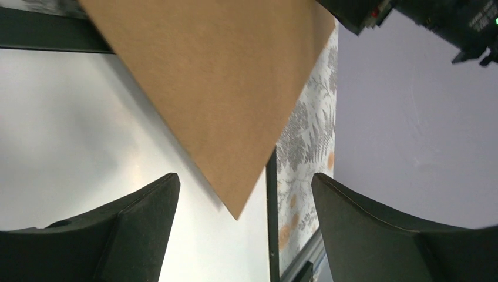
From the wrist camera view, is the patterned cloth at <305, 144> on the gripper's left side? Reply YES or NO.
NO
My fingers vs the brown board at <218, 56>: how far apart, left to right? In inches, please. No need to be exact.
Maybe 1 inch left.
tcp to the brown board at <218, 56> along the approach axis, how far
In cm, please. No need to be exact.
10 centimetres along the approach axis.
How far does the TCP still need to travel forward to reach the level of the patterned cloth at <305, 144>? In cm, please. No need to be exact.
18 centimetres.
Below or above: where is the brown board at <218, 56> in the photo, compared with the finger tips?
In the photo, the brown board at <218, 56> is above the finger tips.
